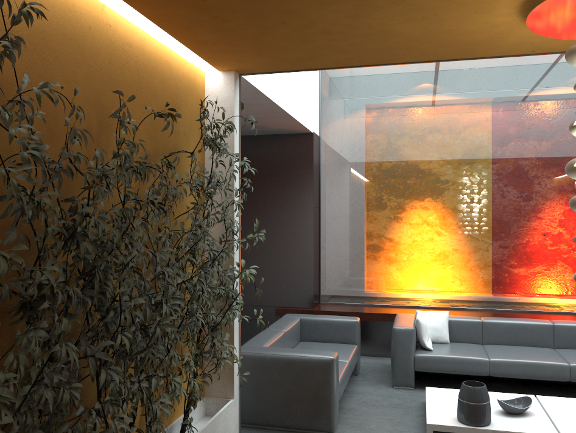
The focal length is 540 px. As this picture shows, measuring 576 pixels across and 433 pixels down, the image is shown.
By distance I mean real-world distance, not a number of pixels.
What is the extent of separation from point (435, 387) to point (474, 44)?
376 centimetres

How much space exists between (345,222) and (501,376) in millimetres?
2994

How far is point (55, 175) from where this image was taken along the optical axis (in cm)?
212

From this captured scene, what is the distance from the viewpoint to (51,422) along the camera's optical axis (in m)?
2.27

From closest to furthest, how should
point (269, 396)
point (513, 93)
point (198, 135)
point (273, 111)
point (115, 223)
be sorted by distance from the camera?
point (115, 223) < point (198, 135) < point (269, 396) < point (273, 111) < point (513, 93)

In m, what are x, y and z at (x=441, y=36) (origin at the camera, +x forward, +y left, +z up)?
(3.49, -0.99, 1.16)

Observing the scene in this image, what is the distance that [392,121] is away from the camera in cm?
759

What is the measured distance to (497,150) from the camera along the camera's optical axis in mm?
7261

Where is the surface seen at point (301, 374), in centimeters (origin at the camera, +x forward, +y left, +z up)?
(459, -12, -134)

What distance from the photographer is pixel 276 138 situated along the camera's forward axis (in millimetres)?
7495

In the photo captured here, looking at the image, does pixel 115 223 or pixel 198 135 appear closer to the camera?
pixel 115 223

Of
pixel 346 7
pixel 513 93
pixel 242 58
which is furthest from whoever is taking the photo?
pixel 513 93

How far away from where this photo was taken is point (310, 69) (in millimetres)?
4248

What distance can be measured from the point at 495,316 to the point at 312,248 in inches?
97.4

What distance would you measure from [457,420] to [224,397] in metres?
1.94

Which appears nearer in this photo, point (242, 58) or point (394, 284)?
point (242, 58)

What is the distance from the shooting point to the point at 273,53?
384cm

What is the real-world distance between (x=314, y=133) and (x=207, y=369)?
13.3ft

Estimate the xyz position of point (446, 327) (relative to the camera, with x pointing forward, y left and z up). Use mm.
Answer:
(6253, -1823, -1275)

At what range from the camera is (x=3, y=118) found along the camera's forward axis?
189 centimetres

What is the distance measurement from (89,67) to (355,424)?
145 inches

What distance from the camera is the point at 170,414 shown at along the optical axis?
2429 mm

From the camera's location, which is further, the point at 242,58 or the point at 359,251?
the point at 359,251
